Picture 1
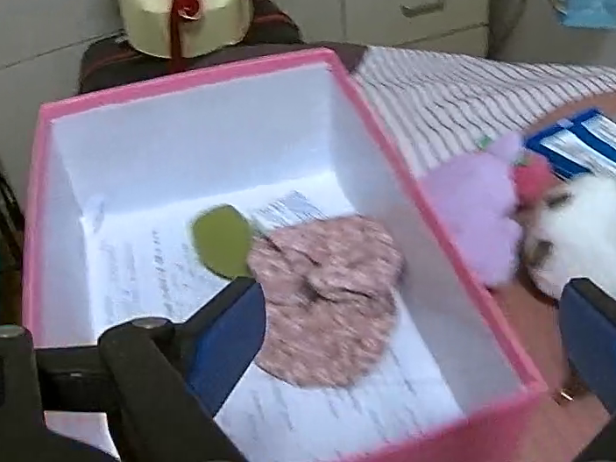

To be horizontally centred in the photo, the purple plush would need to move left.
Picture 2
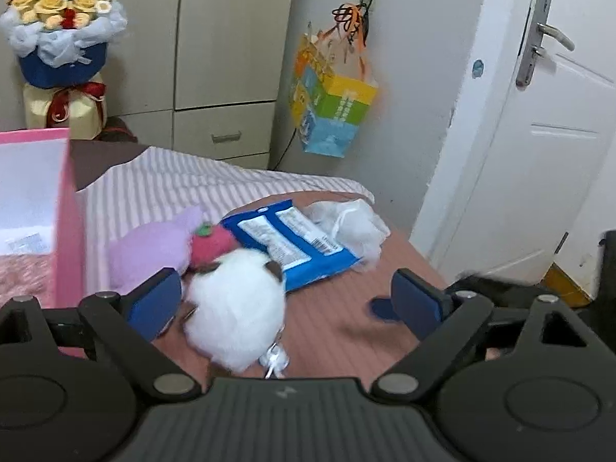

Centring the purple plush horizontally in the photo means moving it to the right.
